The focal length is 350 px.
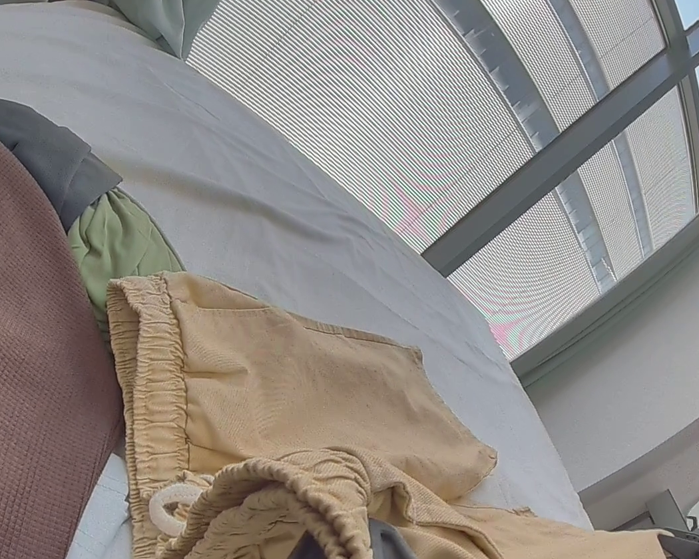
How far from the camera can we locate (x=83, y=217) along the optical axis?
0.633 ft

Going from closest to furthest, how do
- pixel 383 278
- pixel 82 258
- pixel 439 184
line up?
1. pixel 82 258
2. pixel 383 278
3. pixel 439 184

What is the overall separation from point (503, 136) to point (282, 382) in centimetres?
143.3

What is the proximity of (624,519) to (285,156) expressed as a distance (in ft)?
9.189

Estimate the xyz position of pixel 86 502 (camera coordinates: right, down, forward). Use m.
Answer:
(-0.121, 0.095, 0.110)

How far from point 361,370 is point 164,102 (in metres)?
0.553

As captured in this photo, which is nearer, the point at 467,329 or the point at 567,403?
the point at 467,329

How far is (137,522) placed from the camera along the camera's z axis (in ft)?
0.398

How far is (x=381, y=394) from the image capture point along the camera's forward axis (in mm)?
362

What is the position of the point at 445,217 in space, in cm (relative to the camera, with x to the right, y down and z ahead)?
(42.3, -28.0, 151.8)

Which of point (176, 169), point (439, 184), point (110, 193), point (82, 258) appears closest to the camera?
point (82, 258)

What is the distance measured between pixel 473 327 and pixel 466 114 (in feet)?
2.629

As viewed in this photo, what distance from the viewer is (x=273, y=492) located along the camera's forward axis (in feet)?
0.236

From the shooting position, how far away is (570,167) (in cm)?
130.5

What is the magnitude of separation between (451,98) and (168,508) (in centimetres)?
139.2

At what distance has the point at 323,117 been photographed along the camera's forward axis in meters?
1.158

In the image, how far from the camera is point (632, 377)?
61.58 inches

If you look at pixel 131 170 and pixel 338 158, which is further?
pixel 338 158

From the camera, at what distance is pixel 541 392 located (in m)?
1.868

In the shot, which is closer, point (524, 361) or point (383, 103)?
point (383, 103)

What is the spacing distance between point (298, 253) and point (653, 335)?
2139mm

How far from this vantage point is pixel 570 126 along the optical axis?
1.317m

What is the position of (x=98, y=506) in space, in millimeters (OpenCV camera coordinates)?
(-119, 100, 115)
